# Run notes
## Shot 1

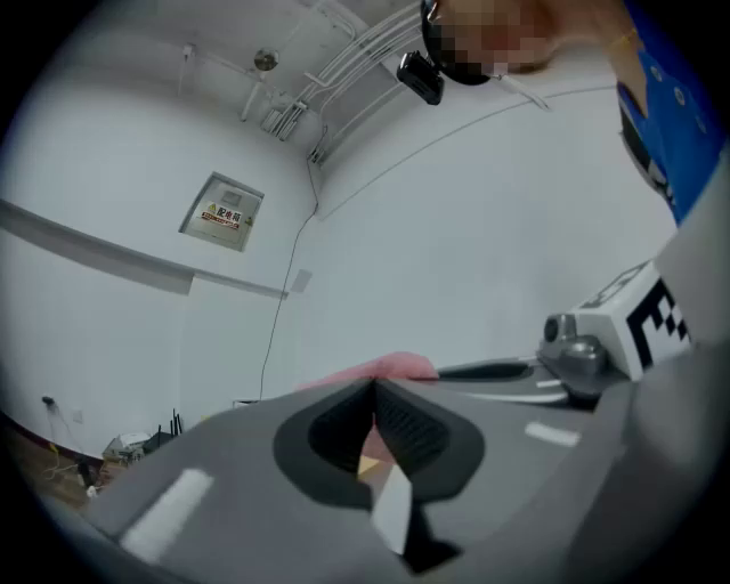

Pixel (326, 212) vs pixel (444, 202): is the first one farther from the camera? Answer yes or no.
Yes.

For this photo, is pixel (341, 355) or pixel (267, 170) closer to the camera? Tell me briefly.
Pixel (341, 355), it seems.

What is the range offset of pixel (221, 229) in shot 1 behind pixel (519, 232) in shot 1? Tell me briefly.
Around 52.3 cm, I think.

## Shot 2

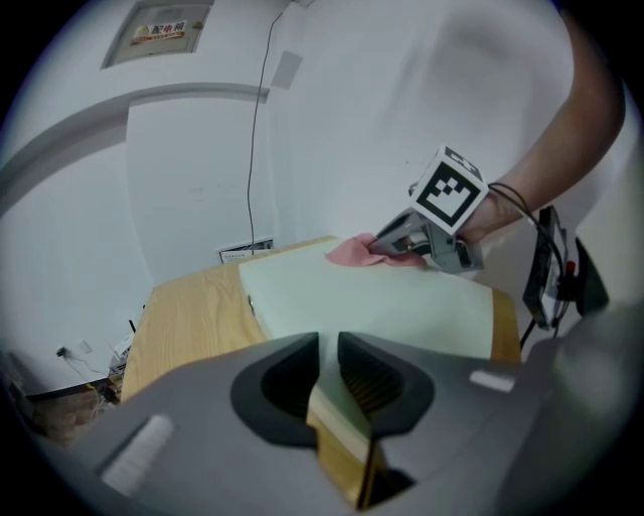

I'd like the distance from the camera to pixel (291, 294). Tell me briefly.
Estimated at 16.9 cm.

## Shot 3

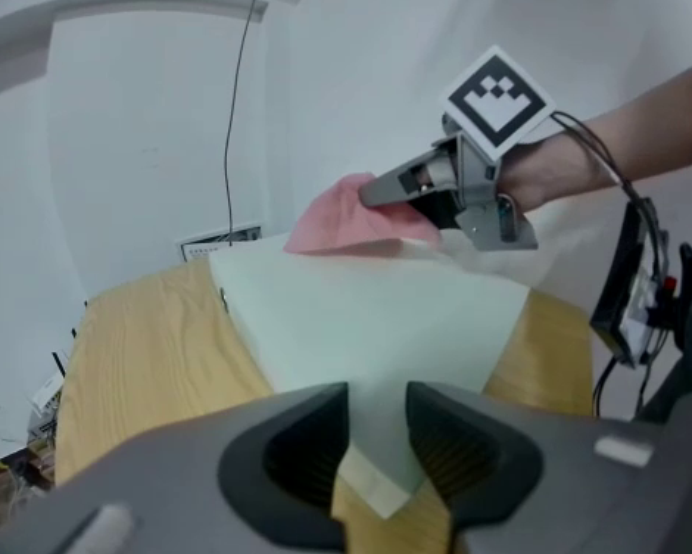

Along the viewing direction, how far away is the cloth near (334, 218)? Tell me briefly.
24.6 cm from the camera.

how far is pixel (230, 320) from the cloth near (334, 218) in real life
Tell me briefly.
Looks like 17.1 cm.

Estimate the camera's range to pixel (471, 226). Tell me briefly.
Roughly 17.8 cm.

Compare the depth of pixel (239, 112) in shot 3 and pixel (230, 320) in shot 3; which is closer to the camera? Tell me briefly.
It's pixel (230, 320) in shot 3.

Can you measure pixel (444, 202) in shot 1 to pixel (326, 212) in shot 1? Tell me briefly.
Around 100.8 cm, point to point.

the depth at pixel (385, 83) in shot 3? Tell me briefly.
39.2 cm or so.

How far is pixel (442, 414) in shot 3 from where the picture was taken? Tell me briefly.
Approximately 8.1 cm.

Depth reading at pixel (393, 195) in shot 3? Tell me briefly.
Somewhere near 20.2 cm.

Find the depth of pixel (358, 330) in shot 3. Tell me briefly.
Around 15.7 cm.

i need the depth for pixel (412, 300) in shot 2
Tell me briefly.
Around 15.9 cm.

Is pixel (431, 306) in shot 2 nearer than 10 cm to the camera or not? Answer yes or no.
No.

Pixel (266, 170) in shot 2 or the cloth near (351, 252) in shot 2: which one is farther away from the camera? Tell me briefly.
The farther one is pixel (266, 170) in shot 2.

